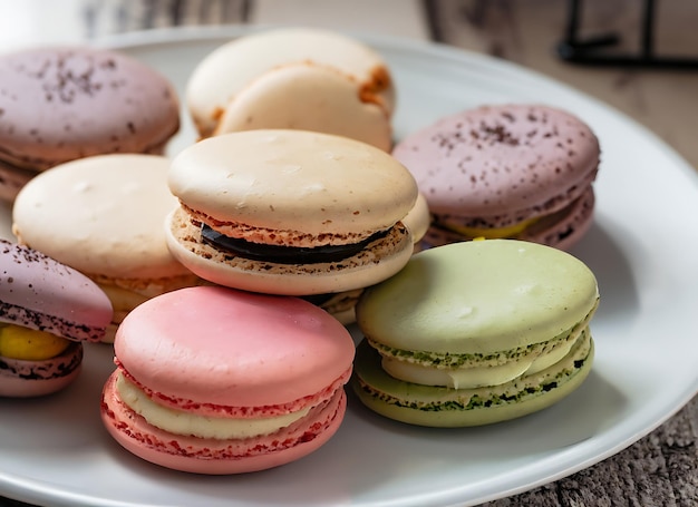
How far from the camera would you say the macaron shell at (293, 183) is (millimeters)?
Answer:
Approximately 291mm
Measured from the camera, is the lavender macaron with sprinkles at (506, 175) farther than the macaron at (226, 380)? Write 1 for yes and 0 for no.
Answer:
1
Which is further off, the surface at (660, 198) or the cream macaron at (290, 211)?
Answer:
The surface at (660, 198)
